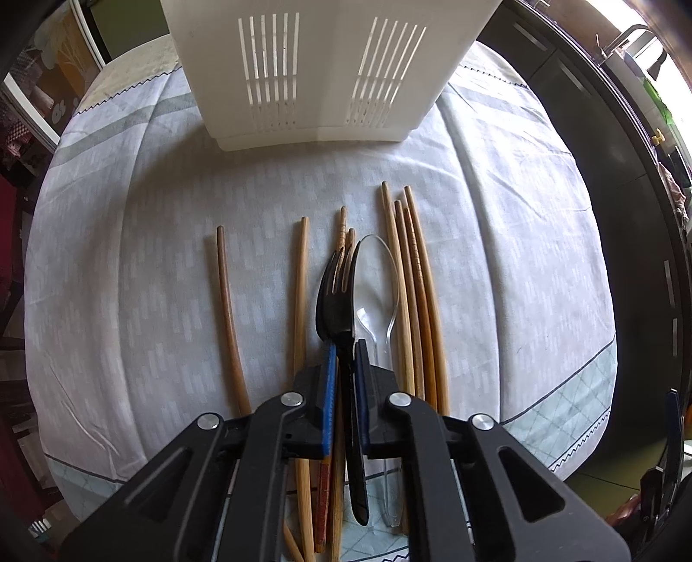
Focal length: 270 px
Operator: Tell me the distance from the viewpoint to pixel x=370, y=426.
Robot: 7.0 cm
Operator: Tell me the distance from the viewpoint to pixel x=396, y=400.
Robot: 7.8 cm
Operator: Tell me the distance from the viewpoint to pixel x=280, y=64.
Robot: 8.6 cm
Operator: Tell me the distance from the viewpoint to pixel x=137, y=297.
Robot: 12.3 cm
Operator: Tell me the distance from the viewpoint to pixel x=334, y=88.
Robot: 10.8 cm
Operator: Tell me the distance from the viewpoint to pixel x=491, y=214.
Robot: 16.8 cm
